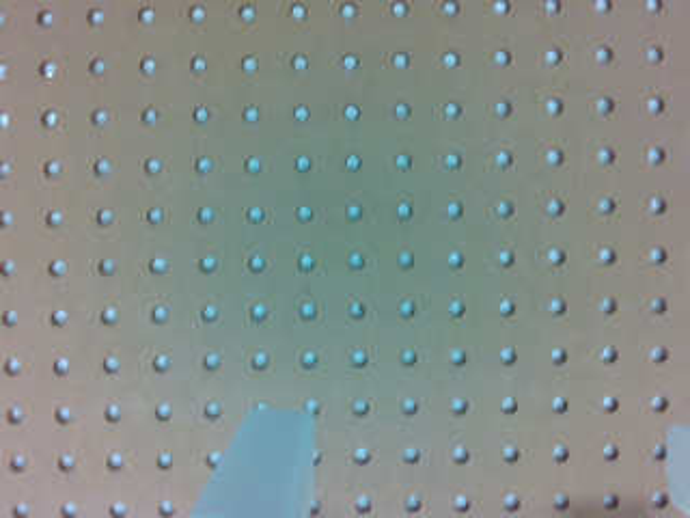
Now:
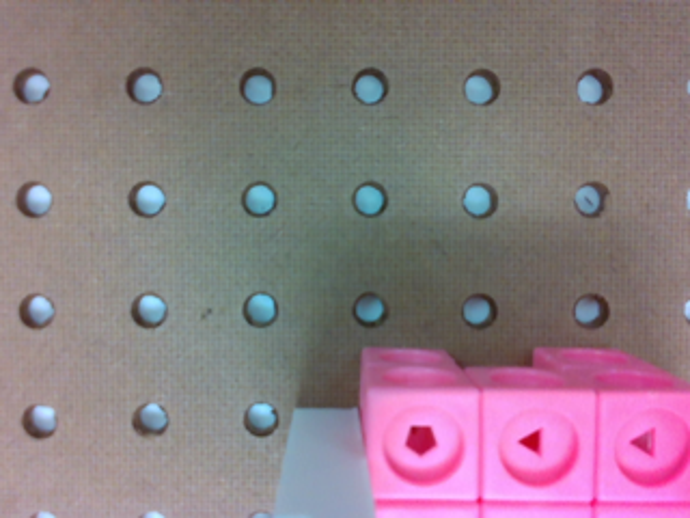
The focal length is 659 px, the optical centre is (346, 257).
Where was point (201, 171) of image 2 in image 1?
[139, 500]
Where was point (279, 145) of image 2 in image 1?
[173, 488]
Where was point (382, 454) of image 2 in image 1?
out of view
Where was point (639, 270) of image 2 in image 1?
out of view
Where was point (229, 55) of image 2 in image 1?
[151, 449]
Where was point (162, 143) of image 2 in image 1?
[122, 488]
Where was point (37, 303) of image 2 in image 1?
out of view
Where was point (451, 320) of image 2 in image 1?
out of view
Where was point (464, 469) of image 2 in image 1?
out of view
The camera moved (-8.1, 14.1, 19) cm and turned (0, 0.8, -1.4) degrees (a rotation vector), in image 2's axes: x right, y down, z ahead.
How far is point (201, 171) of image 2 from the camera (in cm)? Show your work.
Match in image 1: (139, 500)
Lens distortion: small
Without the rotation = (139, 500) rotated by (0, -0.8, 1.4) degrees = (123, 496)
Parallax in y = 496 − 171 = 325 px
Pixels from centre = 496 − 257 = 239 px
Depth = (focal length × move down − pixels from centre × move ahead) ÷ parallax = (659 × 14.1 − 239 × 19) ÷ 325 = (9291.9 − 4541) ÷ 325 = 4750.9 ÷ 325 = 14.6 cm
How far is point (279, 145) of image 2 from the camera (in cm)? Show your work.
Match in image 1: (173, 488)
Lens distortion: small
Without the rotation = (173, 488) rotated by (0, -0.8, 1.4) degrees = (158, 484)
Parallax in y = 484 − 145 = 339 px
Pixels from centre = 484 − 257 = 227 px
Depth = (focal length × move down − pixels from centre × move ahead) ÷ parallax = (659 × 14.1 − 227 × 19) ÷ 339 = (9291.9 − 4313) ÷ 339 = 4978.9 ÷ 339 = 14.7 cm
